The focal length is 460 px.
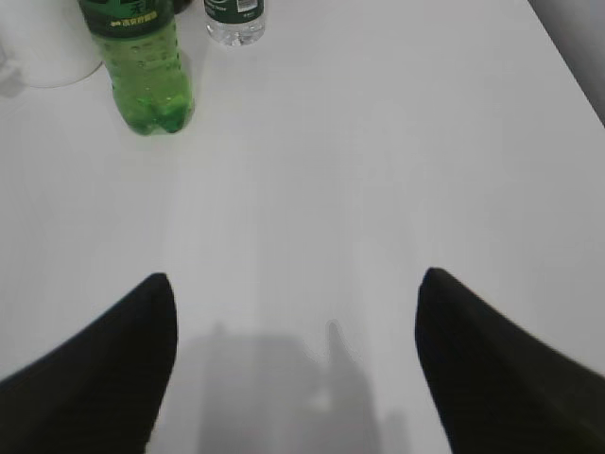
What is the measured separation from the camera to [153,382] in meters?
0.104

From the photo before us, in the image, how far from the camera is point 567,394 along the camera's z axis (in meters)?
0.067

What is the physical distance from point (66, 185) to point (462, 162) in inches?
10.12

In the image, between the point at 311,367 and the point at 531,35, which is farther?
the point at 531,35

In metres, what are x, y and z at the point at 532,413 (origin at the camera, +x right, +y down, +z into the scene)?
(0.033, 0.029, 0.067)

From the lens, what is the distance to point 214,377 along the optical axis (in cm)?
22.6

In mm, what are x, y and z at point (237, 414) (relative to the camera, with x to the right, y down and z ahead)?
(-31, 95, 217)

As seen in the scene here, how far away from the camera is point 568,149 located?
318 mm

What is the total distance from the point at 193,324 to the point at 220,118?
0.512ft

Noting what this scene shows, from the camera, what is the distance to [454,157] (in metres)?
0.313

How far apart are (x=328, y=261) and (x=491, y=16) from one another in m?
0.291

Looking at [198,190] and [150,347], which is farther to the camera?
[198,190]

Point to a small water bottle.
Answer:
[233, 18]

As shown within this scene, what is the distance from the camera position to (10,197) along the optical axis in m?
0.289

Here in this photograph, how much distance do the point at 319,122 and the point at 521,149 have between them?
0.139 meters

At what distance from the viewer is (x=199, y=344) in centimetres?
23.6

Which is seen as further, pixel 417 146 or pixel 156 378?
pixel 417 146

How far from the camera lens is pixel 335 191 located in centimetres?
29.5
